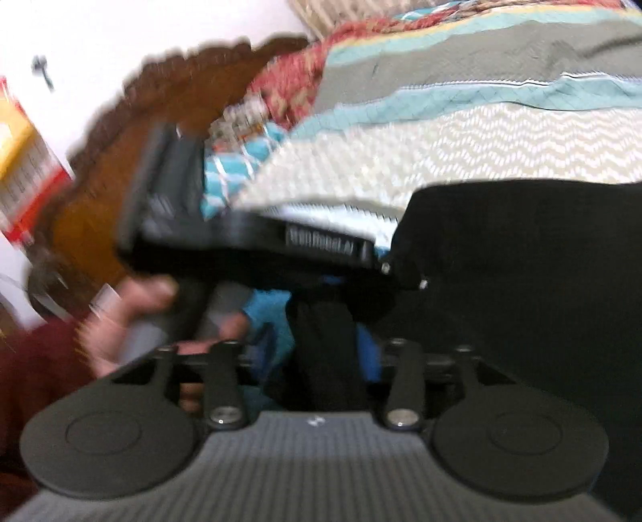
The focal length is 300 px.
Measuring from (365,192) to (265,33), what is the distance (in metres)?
1.25

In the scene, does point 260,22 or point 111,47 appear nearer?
point 111,47

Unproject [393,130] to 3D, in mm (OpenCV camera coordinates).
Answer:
(169, -274, 579)

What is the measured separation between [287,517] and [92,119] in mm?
1366

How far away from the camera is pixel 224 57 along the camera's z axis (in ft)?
3.42

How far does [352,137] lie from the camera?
0.67m

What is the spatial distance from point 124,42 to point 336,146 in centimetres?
112.8

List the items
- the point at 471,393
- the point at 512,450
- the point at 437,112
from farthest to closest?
the point at 437,112, the point at 471,393, the point at 512,450

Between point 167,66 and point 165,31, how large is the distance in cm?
23.0

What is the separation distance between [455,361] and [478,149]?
1.295ft

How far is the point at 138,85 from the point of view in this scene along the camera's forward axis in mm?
899

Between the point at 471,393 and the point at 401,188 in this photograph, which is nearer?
the point at 471,393

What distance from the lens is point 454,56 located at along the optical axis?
520 millimetres

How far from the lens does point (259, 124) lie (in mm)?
892

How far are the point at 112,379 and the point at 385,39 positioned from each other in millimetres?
1046

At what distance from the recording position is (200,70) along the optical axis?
3.303ft

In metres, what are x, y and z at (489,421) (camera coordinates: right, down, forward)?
(0.037, 0.034, 0.049)

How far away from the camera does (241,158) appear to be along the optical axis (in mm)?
831

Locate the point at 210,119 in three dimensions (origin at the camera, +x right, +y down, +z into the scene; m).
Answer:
(-0.410, -0.557, 1.051)

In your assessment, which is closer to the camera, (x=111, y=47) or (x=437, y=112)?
(x=437, y=112)

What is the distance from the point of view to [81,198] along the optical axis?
2.676 feet

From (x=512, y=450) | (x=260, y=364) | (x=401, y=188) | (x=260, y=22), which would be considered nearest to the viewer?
(x=512, y=450)

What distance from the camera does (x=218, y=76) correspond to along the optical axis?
1042 millimetres
